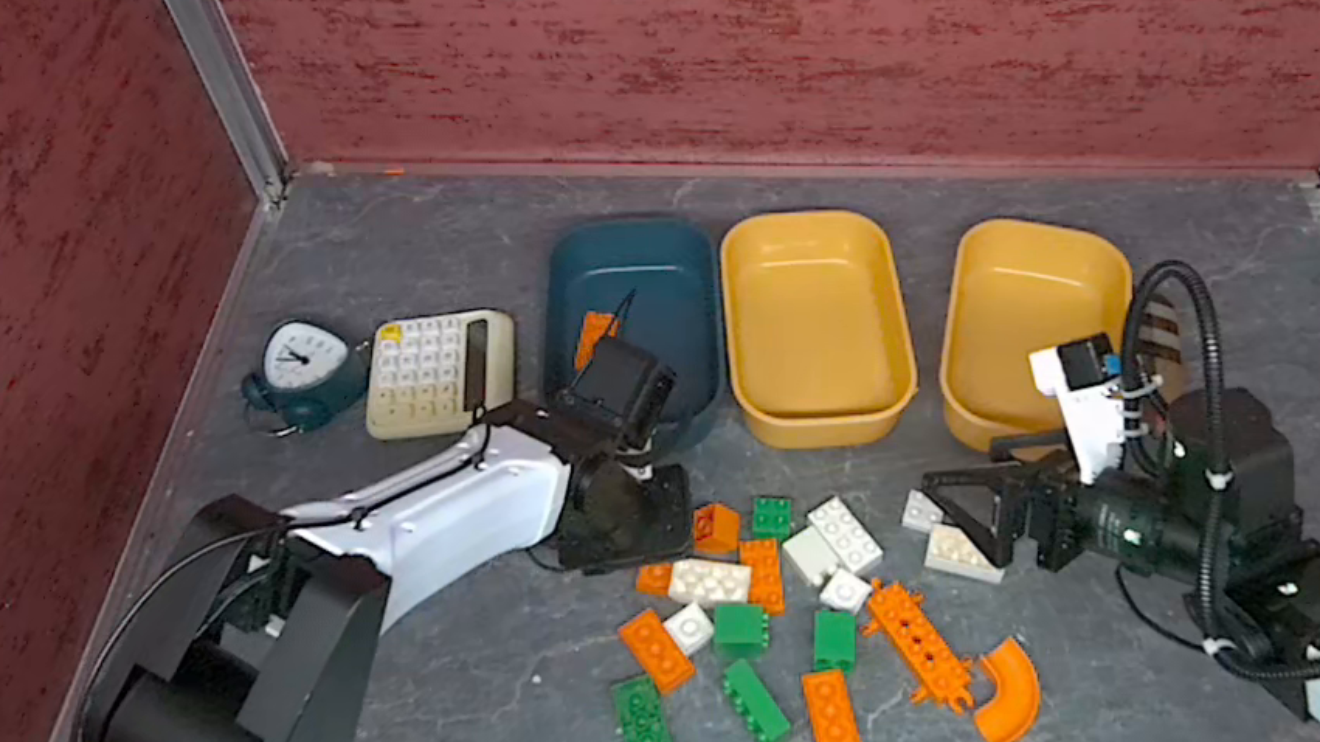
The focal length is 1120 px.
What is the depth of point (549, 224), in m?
1.20
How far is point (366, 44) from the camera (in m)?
1.16
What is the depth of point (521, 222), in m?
1.21
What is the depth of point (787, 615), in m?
0.91
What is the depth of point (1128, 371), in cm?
71.1
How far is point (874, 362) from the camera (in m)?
1.08
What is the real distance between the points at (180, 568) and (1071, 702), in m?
0.67
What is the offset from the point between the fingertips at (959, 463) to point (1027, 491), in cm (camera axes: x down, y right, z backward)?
0.3, 2.7, 9.2
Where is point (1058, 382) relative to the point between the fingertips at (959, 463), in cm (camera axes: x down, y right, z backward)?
-6.5, 5.3, 7.1
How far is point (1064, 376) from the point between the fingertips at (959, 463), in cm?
11.6
